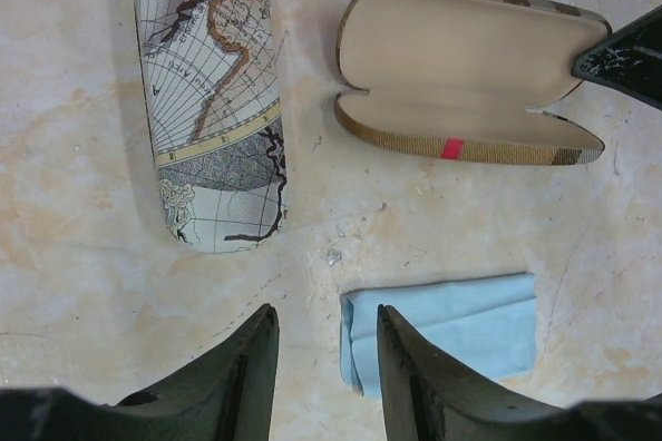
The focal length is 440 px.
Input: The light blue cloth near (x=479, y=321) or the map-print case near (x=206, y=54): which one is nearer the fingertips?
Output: map-print case
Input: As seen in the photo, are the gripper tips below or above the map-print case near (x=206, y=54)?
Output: below
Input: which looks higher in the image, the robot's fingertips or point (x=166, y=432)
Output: the robot's fingertips
